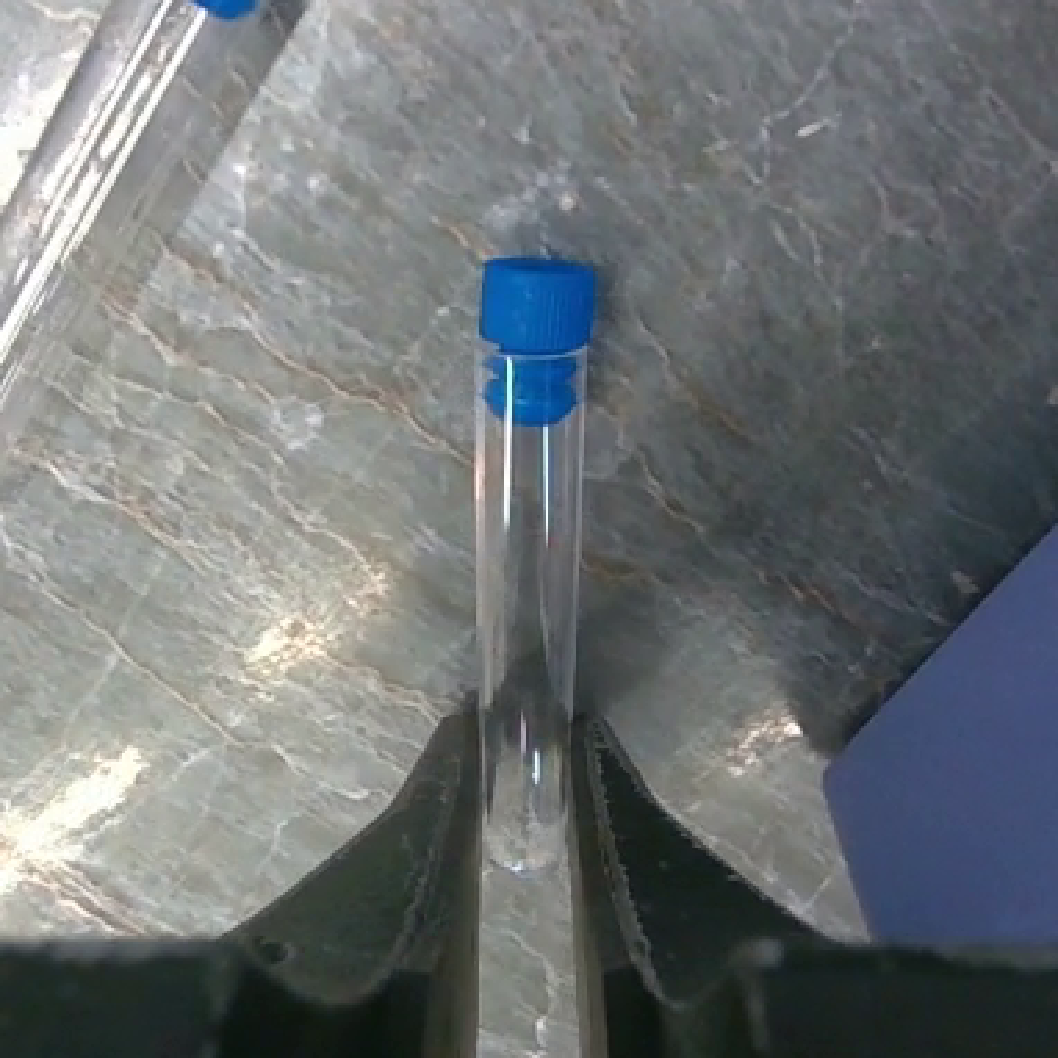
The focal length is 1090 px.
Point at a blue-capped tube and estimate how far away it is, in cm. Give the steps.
Position in the image: (189, 6)
Endpoints: (25, 169), (141, 229)
Apparent span = √((141 − 25)² + (229 − 169)²) = 131 px
True span ≈ 1.4 cm
Distance from the camera = focal length × true span / apparent span = 1090 × 1.4 / 131 = 11.6 cm
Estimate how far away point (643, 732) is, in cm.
15.2
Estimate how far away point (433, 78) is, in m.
0.12
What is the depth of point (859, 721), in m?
0.15
